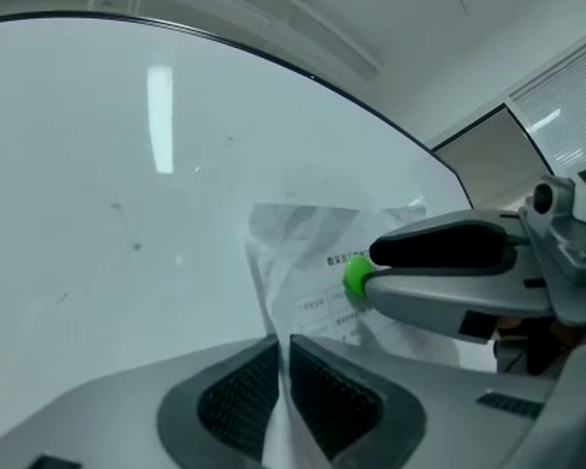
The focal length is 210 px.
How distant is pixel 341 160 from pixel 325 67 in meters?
2.054

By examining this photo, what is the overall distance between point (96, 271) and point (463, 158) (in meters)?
3.407

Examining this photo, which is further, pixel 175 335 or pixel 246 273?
pixel 246 273

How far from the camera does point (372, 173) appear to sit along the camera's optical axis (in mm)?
237

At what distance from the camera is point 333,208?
176mm

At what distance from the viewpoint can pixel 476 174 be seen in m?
2.259

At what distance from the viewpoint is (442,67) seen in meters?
1.296

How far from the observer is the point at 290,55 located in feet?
5.035

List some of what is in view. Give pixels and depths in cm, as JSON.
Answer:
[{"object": "paper", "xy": [300, 264], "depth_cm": 13.7}]

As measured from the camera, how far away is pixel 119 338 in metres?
0.072

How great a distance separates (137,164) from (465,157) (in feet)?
11.093

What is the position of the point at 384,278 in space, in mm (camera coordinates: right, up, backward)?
(55, -27, -122)

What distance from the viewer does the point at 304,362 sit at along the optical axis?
94mm

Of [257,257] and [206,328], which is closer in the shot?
[206,328]

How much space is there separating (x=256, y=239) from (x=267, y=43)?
2068 millimetres

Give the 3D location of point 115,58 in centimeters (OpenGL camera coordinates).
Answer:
(-15.1, 15.2, -11.5)

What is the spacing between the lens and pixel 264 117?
17.6 cm

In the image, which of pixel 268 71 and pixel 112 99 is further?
pixel 268 71
